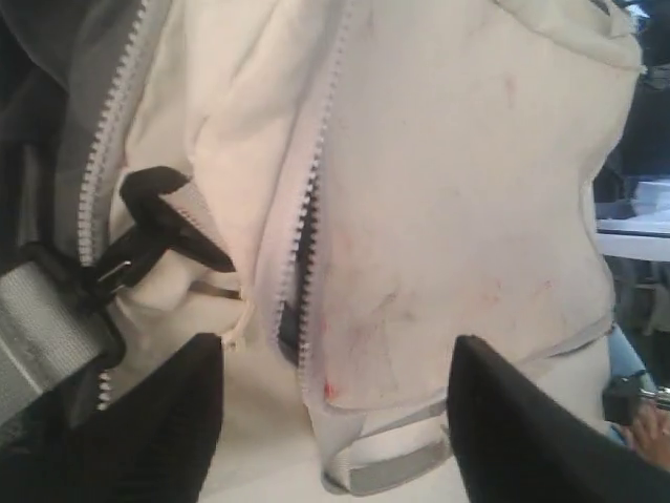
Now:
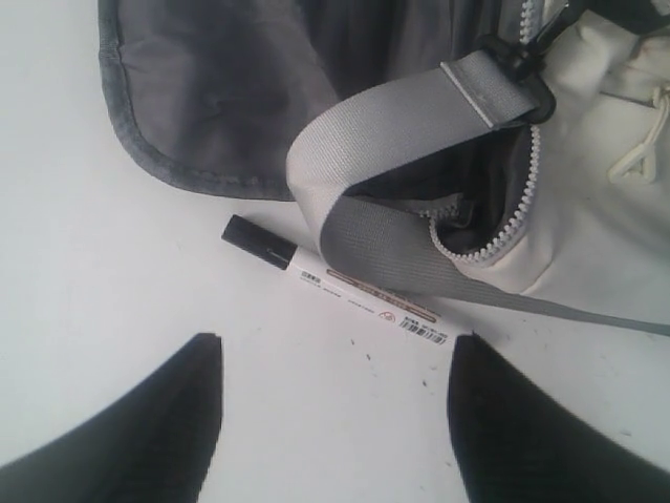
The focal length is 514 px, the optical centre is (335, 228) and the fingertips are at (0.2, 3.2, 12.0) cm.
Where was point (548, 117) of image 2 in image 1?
[120, 359]
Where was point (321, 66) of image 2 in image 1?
out of view
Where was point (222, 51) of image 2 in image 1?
out of view
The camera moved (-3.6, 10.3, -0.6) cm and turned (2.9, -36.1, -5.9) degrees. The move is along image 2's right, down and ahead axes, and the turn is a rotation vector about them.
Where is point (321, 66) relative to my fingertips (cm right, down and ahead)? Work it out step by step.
Same point in image 1: out of view, so can't triangulate
Depth by eye ≈ 24.2 cm
Right of the camera = (x − centre x) × depth ÷ focal length = (321 − 335) × 24.2 ÷ 514 = -0.7 cm
Down from the camera = (y − centre y) × depth ÷ focal length = (66 − 228) × 24.2 ÷ 514 = -7.6 cm
Offset = (right, down, depth) − fingertips = (-0.7, -7.6, 24.2) − (0.2, 3.2, 12.0) = (-0.9, -10.8, 12.2) cm
Is that point where the fingertips would close? no
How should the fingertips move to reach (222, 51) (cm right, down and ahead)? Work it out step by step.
Same point in image 1: out of view, so can't triangulate
Depth by eye ≈ 24.1 cm
Right of the camera = (x − centre x) × depth ÷ focal length = (222 − 335) × 24.1 ÷ 514 = -5.3 cm
Down from the camera = (y − centre y) × depth ÷ focal length = (51 − 228) × 24.1 ÷ 514 = -8.3 cm
Offset = (right, down, depth) − fingertips = (-5.3, -8.3, 24.1) − (0.2, 3.2, 12.0) = (-5.5, -11.5, 12.1) cm
Is that point where the fingertips would close? no
